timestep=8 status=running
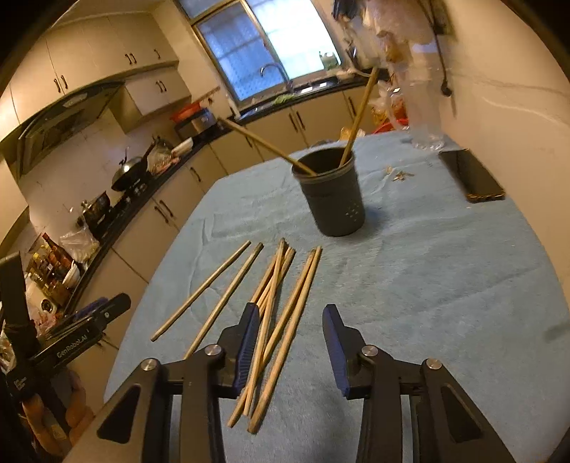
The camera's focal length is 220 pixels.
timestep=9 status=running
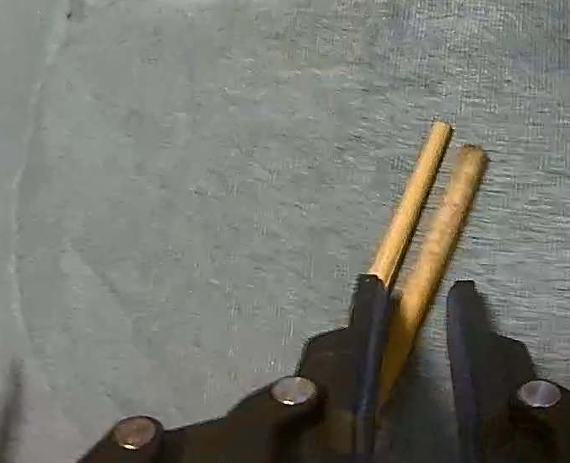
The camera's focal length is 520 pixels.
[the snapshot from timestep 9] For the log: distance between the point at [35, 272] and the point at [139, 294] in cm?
5.9

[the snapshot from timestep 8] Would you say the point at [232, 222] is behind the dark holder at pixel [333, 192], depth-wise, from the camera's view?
yes

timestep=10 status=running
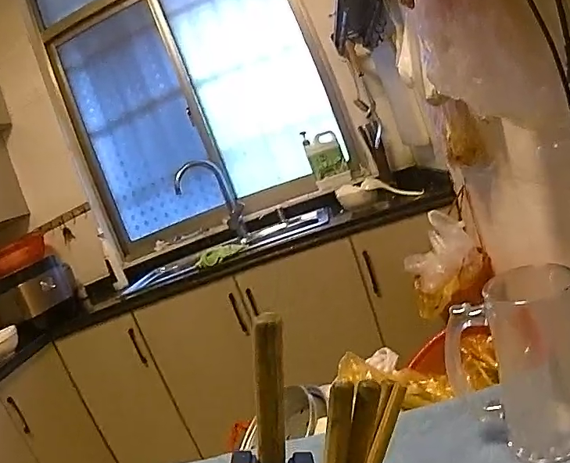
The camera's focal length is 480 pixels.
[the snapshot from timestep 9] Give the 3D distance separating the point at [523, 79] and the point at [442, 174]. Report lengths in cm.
3.7

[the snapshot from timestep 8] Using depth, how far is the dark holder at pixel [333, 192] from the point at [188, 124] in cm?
162.9

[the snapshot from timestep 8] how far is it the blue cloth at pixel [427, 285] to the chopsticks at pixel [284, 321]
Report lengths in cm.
15.8

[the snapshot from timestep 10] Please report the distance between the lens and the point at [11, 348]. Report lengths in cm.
130.7

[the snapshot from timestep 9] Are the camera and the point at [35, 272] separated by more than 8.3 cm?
yes

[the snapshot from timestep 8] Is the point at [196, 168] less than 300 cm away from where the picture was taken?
yes

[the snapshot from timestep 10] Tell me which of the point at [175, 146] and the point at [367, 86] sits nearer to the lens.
point at [367, 86]

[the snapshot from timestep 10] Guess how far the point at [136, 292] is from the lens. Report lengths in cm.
152.2

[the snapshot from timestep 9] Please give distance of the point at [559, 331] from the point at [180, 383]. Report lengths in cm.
10.8

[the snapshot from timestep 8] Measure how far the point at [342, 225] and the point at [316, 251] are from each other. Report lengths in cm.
4.8

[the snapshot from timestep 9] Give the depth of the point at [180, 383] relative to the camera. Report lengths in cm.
15.3

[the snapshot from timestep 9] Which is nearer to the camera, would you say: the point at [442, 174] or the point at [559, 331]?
point at [559, 331]

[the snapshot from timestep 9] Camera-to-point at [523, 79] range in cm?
13.0

